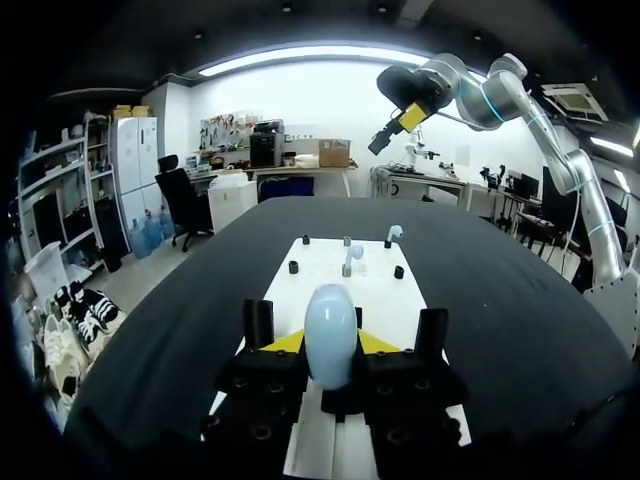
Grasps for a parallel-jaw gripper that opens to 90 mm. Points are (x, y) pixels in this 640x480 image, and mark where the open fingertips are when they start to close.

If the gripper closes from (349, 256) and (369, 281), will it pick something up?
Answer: Yes

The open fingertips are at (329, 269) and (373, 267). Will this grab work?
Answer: Yes

